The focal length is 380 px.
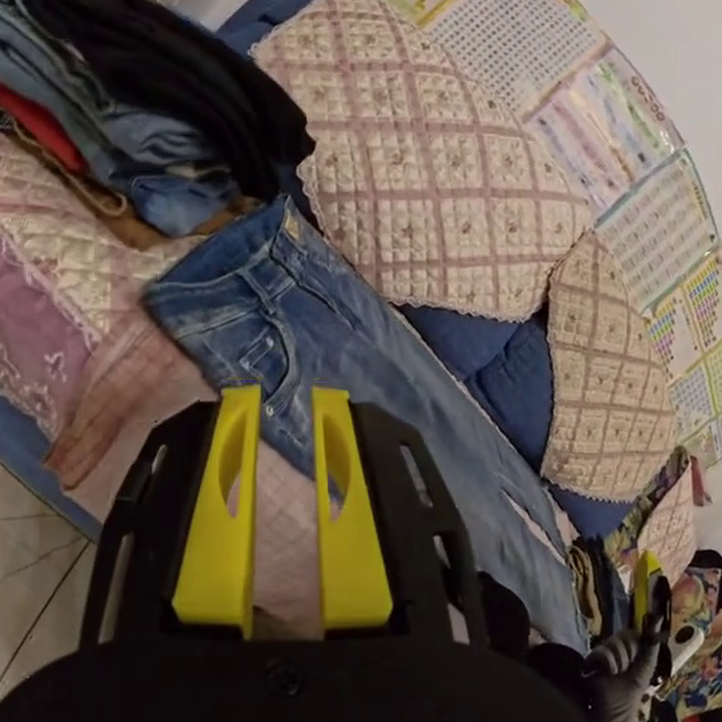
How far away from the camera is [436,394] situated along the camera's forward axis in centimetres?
100.6

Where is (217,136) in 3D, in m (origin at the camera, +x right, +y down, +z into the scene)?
(-0.177, -0.304, 0.428)

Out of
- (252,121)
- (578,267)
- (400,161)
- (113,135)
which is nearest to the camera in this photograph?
(113,135)

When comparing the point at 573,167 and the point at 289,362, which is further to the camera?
the point at 573,167

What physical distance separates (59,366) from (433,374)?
94.8cm

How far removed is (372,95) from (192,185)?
81.3 cm

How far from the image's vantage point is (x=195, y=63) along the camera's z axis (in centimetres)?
32.3

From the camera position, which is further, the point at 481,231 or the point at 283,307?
the point at 481,231

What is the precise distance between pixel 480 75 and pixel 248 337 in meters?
1.775

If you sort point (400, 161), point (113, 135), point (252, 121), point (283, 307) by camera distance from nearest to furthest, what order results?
point (113, 135), point (252, 121), point (283, 307), point (400, 161)

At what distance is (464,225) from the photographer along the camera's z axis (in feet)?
3.846

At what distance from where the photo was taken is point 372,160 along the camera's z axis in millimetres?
1057

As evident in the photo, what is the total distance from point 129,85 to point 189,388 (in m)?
0.351

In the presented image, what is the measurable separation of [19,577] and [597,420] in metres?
2.075

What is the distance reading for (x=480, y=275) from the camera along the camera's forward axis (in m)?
1.229

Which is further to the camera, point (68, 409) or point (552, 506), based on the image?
point (552, 506)

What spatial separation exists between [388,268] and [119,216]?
2.777 feet

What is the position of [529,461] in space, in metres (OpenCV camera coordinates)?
(0.749, 0.419, 1.544)

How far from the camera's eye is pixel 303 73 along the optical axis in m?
0.967

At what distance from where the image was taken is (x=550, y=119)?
5.076 ft

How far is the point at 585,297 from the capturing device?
4.585 feet

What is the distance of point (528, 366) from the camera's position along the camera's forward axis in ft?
4.663

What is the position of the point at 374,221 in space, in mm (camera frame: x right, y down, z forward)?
(52, -418, 1103)
